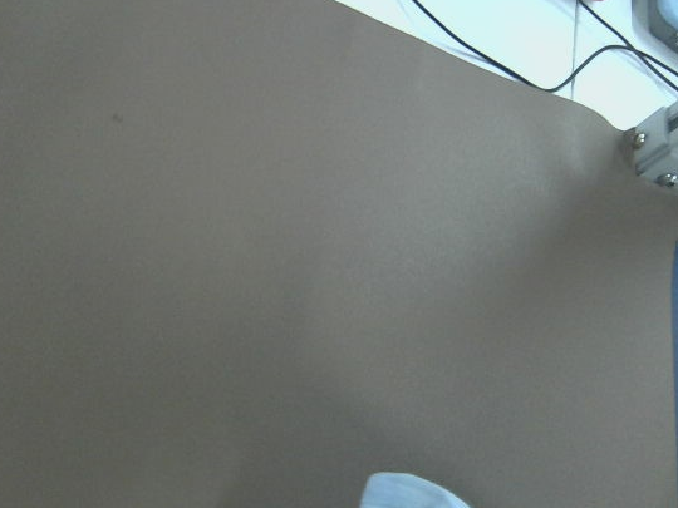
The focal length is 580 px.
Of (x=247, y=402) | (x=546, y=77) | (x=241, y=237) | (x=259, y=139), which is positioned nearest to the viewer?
(x=247, y=402)

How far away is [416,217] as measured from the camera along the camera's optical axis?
26.2 centimetres

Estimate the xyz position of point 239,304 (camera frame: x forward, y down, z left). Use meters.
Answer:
(0.220, 0.019, 0.038)

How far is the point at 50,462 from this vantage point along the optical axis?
0.590 ft

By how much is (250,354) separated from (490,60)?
1.216 feet

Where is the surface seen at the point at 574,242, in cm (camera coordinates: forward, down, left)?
(28.8, -0.6, -11.5)

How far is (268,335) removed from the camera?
219mm

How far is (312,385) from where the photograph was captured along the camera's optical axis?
0.217m

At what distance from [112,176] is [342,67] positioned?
0.407 feet

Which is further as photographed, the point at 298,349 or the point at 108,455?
the point at 298,349

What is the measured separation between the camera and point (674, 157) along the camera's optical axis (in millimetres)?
299

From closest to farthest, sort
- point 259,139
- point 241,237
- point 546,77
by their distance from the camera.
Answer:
point 241,237
point 259,139
point 546,77

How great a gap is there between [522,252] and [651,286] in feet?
0.238

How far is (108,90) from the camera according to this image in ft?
0.776

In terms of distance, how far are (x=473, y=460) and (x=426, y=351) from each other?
0.145ft

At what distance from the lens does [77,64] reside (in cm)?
23.7

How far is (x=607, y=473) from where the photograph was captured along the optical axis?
24.3 cm

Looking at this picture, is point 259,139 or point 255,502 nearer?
point 255,502

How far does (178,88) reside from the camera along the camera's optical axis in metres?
0.248

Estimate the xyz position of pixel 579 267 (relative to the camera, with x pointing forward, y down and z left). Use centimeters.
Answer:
(28.2, 0.7, -11.5)

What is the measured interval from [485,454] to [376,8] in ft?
1.201

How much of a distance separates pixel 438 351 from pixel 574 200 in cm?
11.9

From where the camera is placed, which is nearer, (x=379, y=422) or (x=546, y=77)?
(x=379, y=422)
